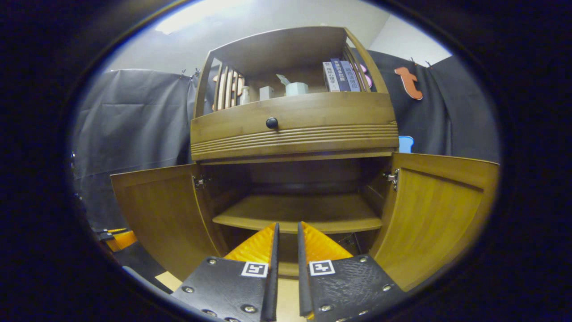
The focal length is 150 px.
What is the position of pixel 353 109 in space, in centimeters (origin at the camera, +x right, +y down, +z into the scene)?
(14.7, -13.5, 27.1)

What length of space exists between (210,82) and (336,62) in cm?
100.0

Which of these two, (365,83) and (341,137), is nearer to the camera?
(341,137)

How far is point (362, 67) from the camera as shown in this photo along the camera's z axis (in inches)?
25.33

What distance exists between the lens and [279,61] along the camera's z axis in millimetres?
599

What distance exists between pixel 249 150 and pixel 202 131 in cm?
16.8

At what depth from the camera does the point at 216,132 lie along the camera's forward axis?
1.115 ft

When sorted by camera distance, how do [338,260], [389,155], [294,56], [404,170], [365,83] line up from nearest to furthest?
[338,260] < [404,170] < [389,155] < [365,83] < [294,56]

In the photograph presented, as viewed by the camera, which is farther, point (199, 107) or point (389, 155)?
point (199, 107)

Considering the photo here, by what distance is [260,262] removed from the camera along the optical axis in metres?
0.071

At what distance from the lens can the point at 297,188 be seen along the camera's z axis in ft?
2.266

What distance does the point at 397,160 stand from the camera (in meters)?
0.251

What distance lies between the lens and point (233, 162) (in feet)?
1.156

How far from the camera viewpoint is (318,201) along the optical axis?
544mm

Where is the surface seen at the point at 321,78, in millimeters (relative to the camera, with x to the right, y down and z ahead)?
(189, -521, 625)

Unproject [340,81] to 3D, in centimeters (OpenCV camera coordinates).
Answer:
(22.2, -38.9, 47.4)

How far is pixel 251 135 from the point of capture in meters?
0.322

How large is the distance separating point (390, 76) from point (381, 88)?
2.202 feet

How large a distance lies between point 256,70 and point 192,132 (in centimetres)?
62.6

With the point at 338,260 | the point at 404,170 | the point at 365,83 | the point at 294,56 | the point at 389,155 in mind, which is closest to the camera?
the point at 338,260

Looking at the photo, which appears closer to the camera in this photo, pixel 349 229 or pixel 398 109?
pixel 349 229

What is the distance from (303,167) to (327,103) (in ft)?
1.464

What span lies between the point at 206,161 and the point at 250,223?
25.1 cm
